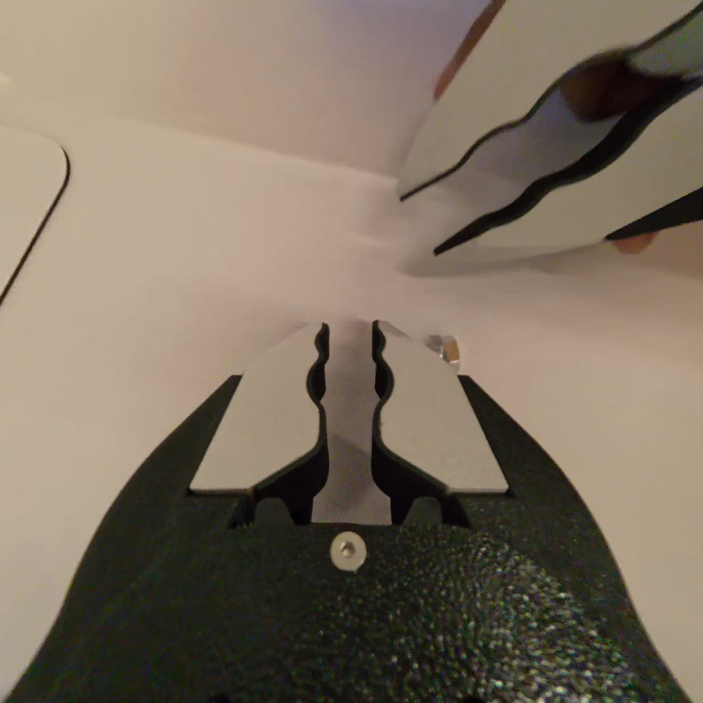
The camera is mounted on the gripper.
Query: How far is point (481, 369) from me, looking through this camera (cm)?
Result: Approximately 14.4 cm
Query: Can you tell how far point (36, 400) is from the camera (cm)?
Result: Approximately 16.4 cm
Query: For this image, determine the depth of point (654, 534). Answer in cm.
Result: Approximately 12.5 cm
